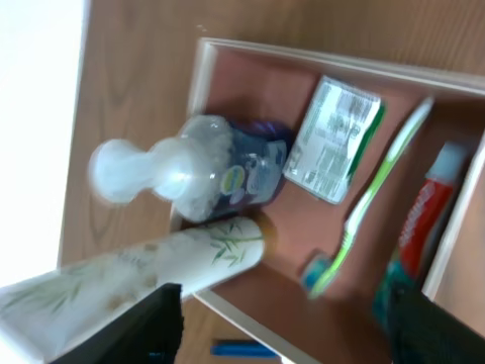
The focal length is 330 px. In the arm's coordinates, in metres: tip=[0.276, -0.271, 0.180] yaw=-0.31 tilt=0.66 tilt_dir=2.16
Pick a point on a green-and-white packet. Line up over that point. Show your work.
Green-and-white packet: at (333, 139)
Where the gripper would land: (403, 213)
Error right in the picture: about -0.048 m
Error up in the picture: about 0.057 m
Picture right, in the arm's axes = (cos(yaw), sin(yaw)) = (cos(-0.31), sin(-0.31)) = (0.952, -0.305)
Picture up, in the arm's axes = (-sin(yaw), cos(yaw)) = (0.305, 0.952)
Move = error right * picture right + error up * picture up = -0.048 * (0.952, -0.305) + 0.057 * (0.305, 0.952) = (-0.028, 0.069) m
Target = tip + move = (0.276, -0.271) + (-0.028, 0.069) = (0.248, -0.202) m
Distance to move = sqrt((-0.028)^2 + 0.069^2) = 0.074 m
Lined up to begin with (within 0.02 m)? 0.074 >= 0.02, so no
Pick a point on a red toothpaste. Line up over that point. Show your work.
Red toothpaste: at (427, 217)
Where the gripper would land: (403, 213)
Error right in the picture: about 0.021 m
Error up in the picture: about 0.003 m
Picture right, in the arm's axes = (cos(yaw), sin(yaw)) = (cos(-0.31), sin(-0.31)) = (0.952, -0.305)
Picture up, in the arm's axes = (-sin(yaw), cos(yaw)) = (0.305, 0.952)
Move = error right * picture right + error up * picture up = 0.021 * (0.952, -0.305) + 0.003 * (0.305, 0.952) = (0.021, -0.004) m
Target = tip + move = (0.276, -0.271) + (0.021, -0.004) = (0.297, -0.275) m
Distance to move = sqrt(0.021^2 + (-0.004)^2) = 0.021 m
Lined up to begin with (within 0.02 m)? 0.021 >= 0.02, so no
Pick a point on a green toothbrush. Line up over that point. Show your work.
Green toothbrush: at (369, 196)
Where the gripper would land: (403, 213)
Error right in the picture: about -0.024 m
Error up in the picture: about 0.013 m
Picture right, in the arm's axes = (cos(yaw), sin(yaw)) = (cos(-0.31), sin(-0.31)) = (0.952, -0.305)
Picture up, in the arm's axes = (-sin(yaw), cos(yaw)) = (0.305, 0.952)
Move = error right * picture right + error up * picture up = -0.024 * (0.952, -0.305) + 0.013 * (0.305, 0.952) = (-0.019, 0.020) m
Target = tip + move = (0.276, -0.271) + (-0.019, 0.020) = (0.257, -0.251) m
Distance to move = sqrt((-0.019)^2 + 0.020^2) = 0.028 m
Lined up to begin with (within 0.02 m)? 0.028 >= 0.02, so no
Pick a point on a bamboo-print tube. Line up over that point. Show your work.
Bamboo-print tube: at (134, 282)
Where the gripper would land: (403, 213)
Error right in the picture: about -0.119 m
Error up in the picture: about -0.032 m
Picture right, in the arm's axes = (cos(yaw), sin(yaw)) = (cos(-0.31), sin(-0.31)) = (0.952, -0.305)
Picture up, in the arm's axes = (-sin(yaw), cos(yaw)) = (0.305, 0.952)
Move = error right * picture right + error up * picture up = -0.119 * (0.952, -0.305) + (-0.032) * (0.305, 0.952) = (-0.123, 0.006) m
Target = tip + move = (0.276, -0.271) + (-0.123, 0.006) = (0.153, -0.265) m
Distance to move = sqrt((-0.123)^2 + 0.006^2) = 0.123 m
Lined up to begin with (within 0.02 m)? 0.123 >= 0.02, so no
